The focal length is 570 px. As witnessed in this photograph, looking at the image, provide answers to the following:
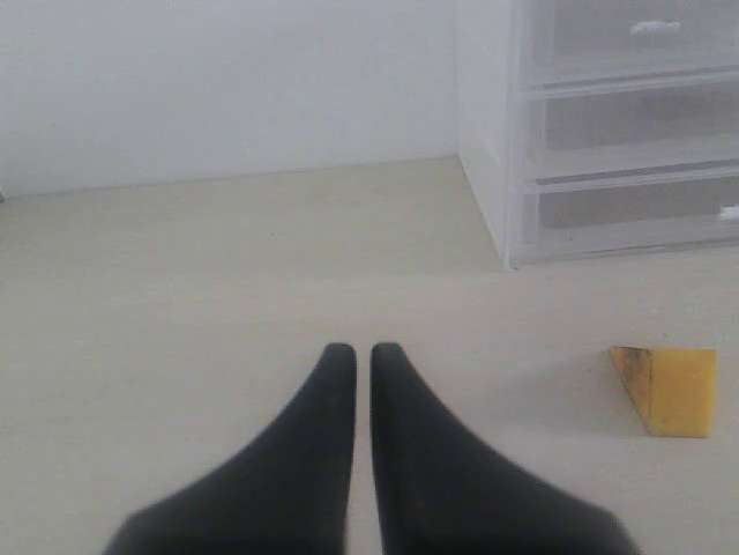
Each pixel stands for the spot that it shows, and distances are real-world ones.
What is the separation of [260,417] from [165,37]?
439 mm

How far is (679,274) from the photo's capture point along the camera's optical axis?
0.446 metres

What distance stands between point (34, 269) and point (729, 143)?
0.608 metres

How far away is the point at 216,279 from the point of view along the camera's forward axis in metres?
0.509

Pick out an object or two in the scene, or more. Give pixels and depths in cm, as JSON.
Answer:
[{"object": "sponge", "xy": [670, 390], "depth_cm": 31.2}]

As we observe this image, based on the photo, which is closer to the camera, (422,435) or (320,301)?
(422,435)

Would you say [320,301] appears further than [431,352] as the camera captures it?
Yes

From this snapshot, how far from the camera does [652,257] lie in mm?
471

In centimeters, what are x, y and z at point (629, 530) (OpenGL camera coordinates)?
(12.7, -13.5, -27.8)

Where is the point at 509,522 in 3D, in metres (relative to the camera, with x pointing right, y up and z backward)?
(0.013, -0.024, -0.052)

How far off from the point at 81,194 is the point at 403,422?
2.375ft

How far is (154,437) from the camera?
0.358 metres

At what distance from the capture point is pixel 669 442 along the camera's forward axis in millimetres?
319

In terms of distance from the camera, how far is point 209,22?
1.972ft

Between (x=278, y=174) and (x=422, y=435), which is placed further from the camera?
(x=278, y=174)

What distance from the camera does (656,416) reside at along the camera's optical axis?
318 millimetres

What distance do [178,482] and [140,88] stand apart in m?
0.465

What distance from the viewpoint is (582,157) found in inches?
16.97
